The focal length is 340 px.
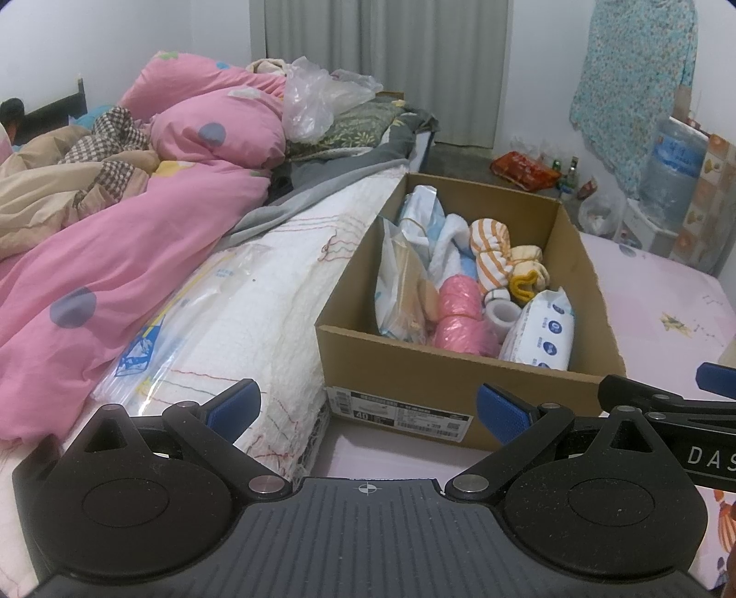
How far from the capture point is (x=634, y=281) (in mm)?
445

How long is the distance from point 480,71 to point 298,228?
2621mm

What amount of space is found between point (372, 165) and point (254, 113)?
25.2 centimetres

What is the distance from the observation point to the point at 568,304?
0.29 meters

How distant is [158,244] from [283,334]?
0.17 meters

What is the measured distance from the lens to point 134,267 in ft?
0.87

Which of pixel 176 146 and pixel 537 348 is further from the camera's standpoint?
pixel 176 146

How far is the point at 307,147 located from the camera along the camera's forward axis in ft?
2.22

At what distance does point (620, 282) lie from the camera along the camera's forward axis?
44.1 cm

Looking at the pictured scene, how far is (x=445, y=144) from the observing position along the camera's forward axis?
254.9cm

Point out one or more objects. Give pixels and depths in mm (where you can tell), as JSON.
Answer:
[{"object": "pink duvet", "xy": [115, 258], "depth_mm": 254}, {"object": "small tape roll", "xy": [502, 313], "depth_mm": 357}, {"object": "clear bag", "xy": [178, 326]}, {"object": "cardboard box", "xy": [442, 368], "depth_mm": 207}, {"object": "orange-striped rolled cloth", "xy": [492, 249], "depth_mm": 391}]

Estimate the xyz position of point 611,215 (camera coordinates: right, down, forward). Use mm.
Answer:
(1224, -457, 1411)

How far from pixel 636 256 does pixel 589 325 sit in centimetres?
40.6

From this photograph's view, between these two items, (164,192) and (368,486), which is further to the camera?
(164,192)

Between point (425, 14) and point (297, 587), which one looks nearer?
point (297, 587)

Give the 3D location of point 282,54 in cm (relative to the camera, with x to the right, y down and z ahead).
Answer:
(-75.9, -215.0, 232.8)

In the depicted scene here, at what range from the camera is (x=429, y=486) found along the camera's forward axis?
0.06m

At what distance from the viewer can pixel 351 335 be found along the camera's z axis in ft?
0.69
